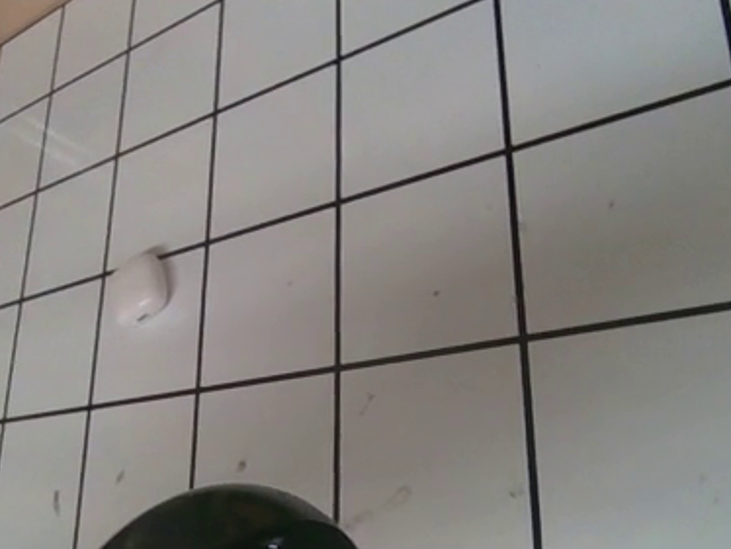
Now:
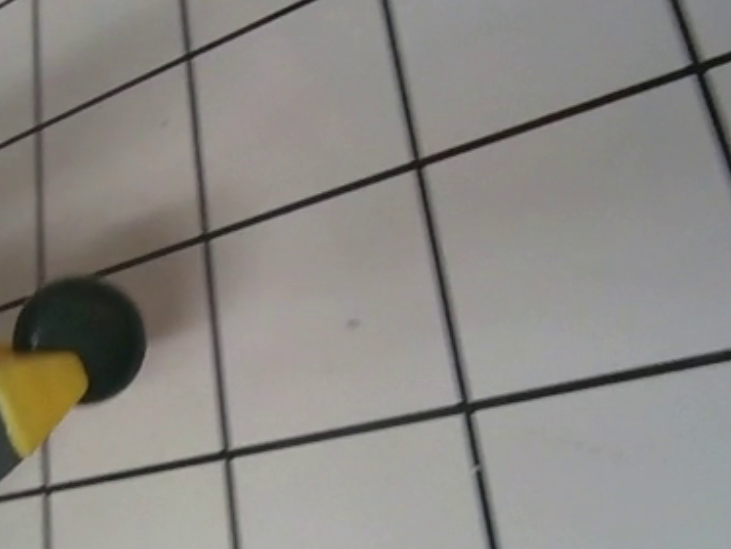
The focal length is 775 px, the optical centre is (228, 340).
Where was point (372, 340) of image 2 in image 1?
out of view
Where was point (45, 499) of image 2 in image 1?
[521, 348]
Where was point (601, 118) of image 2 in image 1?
out of view
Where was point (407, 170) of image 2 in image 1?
out of view
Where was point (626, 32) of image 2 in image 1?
out of view
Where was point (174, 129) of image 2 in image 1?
out of view
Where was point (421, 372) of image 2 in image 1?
out of view
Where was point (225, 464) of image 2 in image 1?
out of view
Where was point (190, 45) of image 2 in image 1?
out of view
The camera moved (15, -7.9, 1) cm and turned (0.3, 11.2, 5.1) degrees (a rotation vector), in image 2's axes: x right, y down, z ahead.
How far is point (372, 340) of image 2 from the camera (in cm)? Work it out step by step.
Match in image 1: out of view, so can't triangulate
Depth ≈ 30.1 cm
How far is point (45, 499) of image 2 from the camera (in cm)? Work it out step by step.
Match in image 1: (521, 348)
Lens distortion: small
Without the rotation = (521, 348) rotated by (-0.3, -11.2, -5.1) degrees = (358, 333)
Shift in x = 358 - 45 = 313 px
Pixels from centre = 358 - 228 = 130 px
Depth = (focal length × move right - pixels from centre × move ahead) / shift = (775 × 15 - 130 × 1) / 313 = (11625 - 130) / 313 = 11495 / 313 = 36.7 cm
